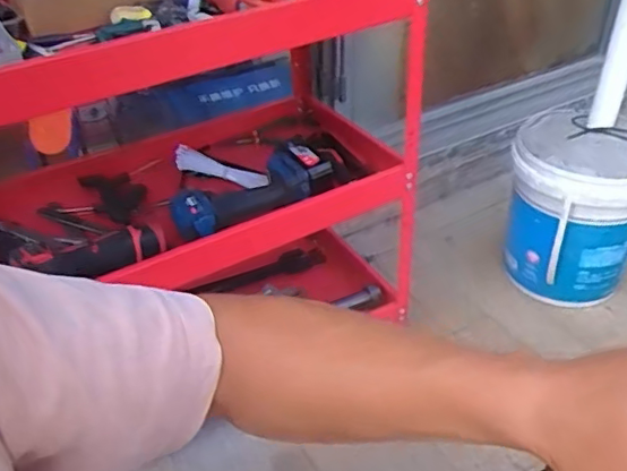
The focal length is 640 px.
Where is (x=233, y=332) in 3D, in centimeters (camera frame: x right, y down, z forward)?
(-4.4, 5.4, 35.3)

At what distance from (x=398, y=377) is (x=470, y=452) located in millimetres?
803

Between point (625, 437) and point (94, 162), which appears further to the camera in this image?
point (94, 162)

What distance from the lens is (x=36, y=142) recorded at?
55.23 inches

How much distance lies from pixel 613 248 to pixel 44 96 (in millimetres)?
1025

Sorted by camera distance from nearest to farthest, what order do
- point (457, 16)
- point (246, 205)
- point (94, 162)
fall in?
point (246, 205) → point (94, 162) → point (457, 16)

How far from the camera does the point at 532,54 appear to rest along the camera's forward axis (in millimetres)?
1619

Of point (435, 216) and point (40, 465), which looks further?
point (435, 216)

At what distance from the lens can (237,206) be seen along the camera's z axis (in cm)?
94.9

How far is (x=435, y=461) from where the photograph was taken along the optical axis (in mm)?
1016

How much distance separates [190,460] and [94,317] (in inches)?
31.64

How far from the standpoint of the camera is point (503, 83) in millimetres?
1650

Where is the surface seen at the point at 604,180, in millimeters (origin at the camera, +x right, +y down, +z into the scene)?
(509, -96, 1114)

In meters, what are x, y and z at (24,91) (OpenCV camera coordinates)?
(-0.281, -0.140, 0.619)

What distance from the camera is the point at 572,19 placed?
156.9 cm

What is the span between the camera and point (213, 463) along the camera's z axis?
1043 millimetres

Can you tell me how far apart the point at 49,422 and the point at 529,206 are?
43.24 inches

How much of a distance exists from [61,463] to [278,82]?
1184 mm

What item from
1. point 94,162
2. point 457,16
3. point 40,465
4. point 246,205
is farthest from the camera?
point 457,16

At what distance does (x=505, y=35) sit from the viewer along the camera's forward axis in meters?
1.569

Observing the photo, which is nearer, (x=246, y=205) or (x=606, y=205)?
(x=246, y=205)

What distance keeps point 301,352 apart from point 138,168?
846mm

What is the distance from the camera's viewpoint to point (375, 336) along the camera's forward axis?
0.335 m
